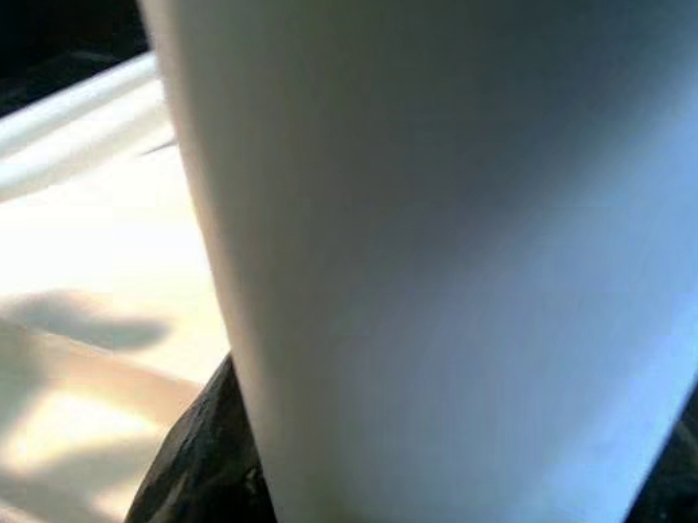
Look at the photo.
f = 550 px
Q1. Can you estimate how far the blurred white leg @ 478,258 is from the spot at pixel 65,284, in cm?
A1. 25.9 cm

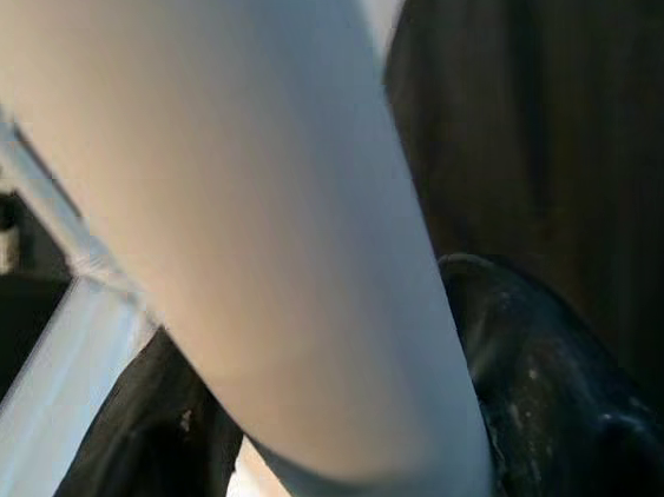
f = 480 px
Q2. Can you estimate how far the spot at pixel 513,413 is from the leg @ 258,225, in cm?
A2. 4.2 cm

